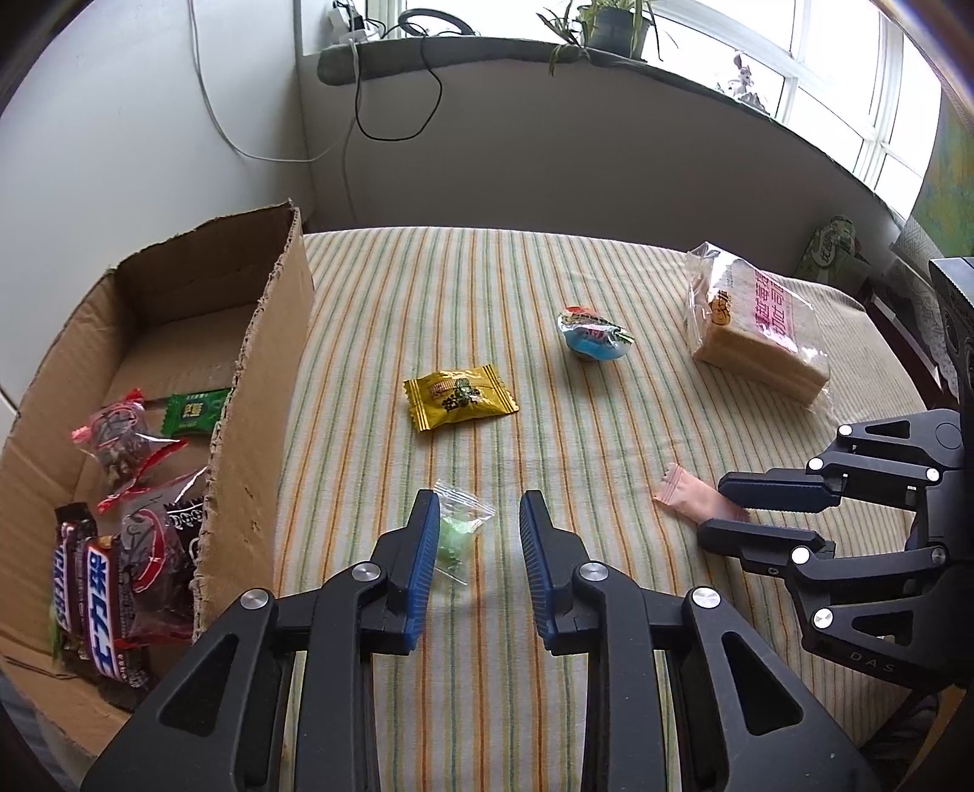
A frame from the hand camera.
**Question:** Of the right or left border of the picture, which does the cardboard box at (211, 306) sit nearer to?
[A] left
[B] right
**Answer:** A

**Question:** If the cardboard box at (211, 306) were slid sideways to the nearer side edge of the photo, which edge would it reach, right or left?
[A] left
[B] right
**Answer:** A

